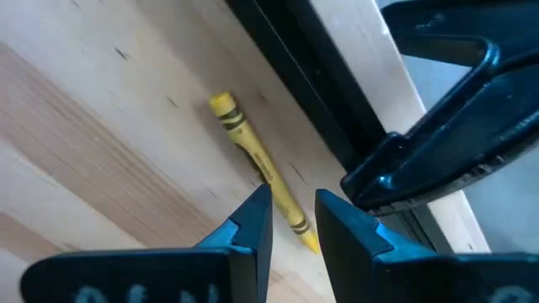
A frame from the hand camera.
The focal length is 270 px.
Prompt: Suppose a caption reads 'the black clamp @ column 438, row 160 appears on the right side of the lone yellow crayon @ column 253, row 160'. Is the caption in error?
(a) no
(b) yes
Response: a

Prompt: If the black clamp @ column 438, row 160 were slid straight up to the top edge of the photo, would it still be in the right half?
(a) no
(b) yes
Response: b

